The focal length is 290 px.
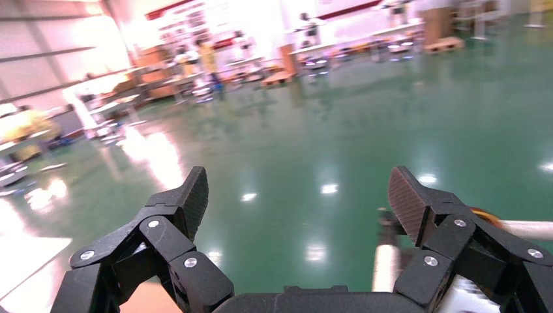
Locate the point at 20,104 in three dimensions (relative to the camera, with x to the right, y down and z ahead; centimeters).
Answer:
(-616.1, -132.6, 672.3)

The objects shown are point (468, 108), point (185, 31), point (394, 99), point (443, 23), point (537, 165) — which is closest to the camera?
point (537, 165)

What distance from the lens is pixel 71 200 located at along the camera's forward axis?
3579 mm

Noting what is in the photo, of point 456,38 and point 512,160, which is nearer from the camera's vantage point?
point 512,160

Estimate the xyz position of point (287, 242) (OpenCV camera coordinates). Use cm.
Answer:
(6.1, 59.2, 203.6)

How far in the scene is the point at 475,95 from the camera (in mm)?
3834

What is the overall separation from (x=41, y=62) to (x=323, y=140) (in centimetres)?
804.6

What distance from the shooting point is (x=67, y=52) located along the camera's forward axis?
7973mm

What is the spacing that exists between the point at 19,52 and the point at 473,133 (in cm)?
955.5

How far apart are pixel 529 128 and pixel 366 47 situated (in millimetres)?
6118

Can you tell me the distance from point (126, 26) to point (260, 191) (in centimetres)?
921.3

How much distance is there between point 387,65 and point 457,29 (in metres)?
2.60

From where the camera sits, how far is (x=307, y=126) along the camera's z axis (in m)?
4.16

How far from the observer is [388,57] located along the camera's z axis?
24.852 ft

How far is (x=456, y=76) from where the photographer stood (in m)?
4.79

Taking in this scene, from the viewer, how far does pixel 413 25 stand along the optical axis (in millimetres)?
7298

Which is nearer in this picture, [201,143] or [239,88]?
[201,143]

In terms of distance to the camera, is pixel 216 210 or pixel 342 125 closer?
pixel 216 210

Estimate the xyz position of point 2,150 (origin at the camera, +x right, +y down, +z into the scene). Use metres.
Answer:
(-4.475, -0.150, 4.576)

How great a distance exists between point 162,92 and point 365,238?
28.898 ft

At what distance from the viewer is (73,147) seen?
20.641 ft

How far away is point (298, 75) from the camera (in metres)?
7.80

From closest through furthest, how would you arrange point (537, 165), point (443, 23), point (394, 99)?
1. point (537, 165)
2. point (394, 99)
3. point (443, 23)
